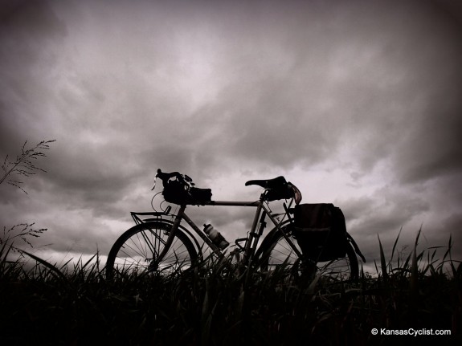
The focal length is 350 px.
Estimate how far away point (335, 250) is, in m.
2.141
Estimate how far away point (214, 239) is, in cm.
249.0
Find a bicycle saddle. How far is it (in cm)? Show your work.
Location: (268, 182)
Edges: (245, 184), (286, 181)
Apparent size = √((286 − 245)² + (184 − 181)²) = 41 px
Physical size ≈ 28.9 cm
Depth = focal length × physical size ÷ apparent size = 350 × 28.9 ÷ 41 = 246.7 cm
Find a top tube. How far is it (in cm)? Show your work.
Location: (233, 203)
Edges: (204, 203), (260, 203)
Apparent size = 260 − 204 = 56 px
Physical size ≈ 40.3 cm
Depth = focal length × physical size ÷ apparent size = 350 × 40.3 ÷ 56 = 251.9 cm
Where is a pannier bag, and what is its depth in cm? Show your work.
Location: (320, 231)
Edges: (305, 204), (335, 258)
Apparent size = √((335 − 305)² + (258 − 204)²) = 62 px
Physical size ≈ 38.3 cm
Depth = focal length × physical size ÷ apparent size = 350 × 38.3 ÷ 62 = 216.2 cm
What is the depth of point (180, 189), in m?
2.527
